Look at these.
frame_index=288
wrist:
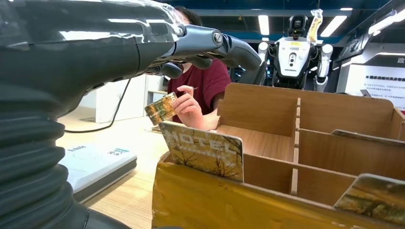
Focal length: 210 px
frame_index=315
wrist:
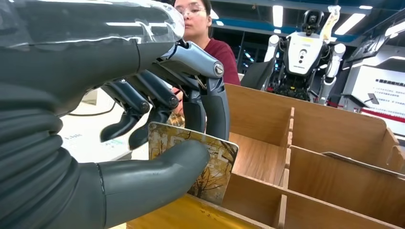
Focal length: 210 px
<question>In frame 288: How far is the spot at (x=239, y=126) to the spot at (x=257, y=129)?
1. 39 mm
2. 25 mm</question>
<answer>2.</answer>
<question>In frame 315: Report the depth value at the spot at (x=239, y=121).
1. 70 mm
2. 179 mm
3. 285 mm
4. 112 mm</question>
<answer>3.</answer>
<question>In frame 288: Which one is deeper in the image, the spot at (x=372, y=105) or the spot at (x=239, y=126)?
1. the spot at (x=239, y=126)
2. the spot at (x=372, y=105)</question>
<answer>1.</answer>
